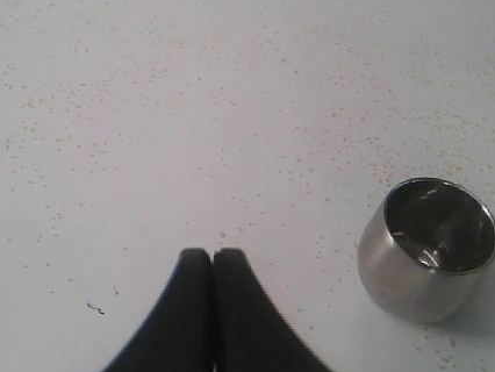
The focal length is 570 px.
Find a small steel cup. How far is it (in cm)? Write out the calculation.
Location: (430, 240)
Opposite edges: (383, 308), (466, 191)
Size in the image = √((466 − 383)² + (308 − 191)²) = 143 px
Physical size ≈ 9.1 cm
Distance from the camera = focal length × physical size / size in the image = 570 × 9.1 / 143 = 36.3 cm
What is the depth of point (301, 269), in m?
0.397
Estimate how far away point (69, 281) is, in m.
0.386
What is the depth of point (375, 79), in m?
0.525
